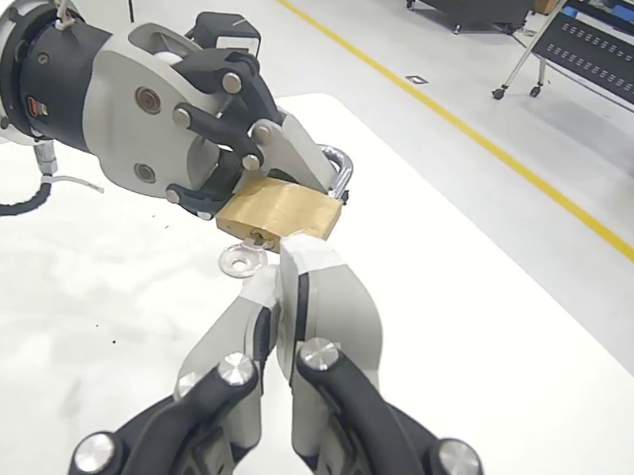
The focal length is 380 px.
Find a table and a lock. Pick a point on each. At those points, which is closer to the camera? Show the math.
Table: pixel (460, 416), depth: about 30.0 cm
Lock: pixel (281, 209), depth: about 16.3 cm
Depths: 16.3 < 30.0
Closer: lock
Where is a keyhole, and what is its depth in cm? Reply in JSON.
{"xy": [262, 236], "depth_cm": 16.3}
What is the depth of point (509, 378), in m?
0.327
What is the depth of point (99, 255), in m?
0.374
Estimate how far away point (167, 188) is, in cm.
18.7
